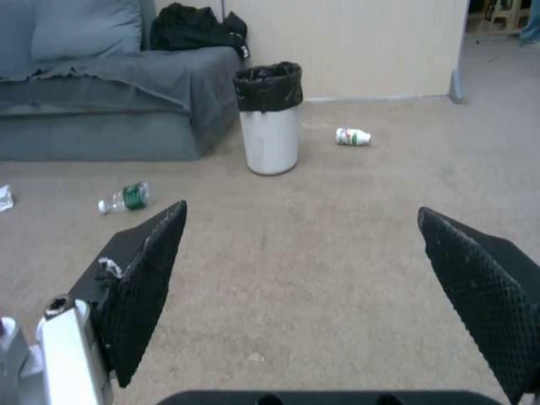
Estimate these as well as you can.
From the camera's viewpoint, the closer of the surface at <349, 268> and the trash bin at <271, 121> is the surface at <349, 268>.
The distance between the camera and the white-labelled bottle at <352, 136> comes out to 114.1 centimeters.
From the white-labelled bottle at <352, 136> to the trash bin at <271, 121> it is 39.9 centimeters.
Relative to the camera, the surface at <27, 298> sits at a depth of 66.5 centimeters.
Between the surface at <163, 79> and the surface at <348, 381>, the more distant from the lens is the surface at <163, 79>.
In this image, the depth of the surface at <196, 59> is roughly 111.8 centimeters.
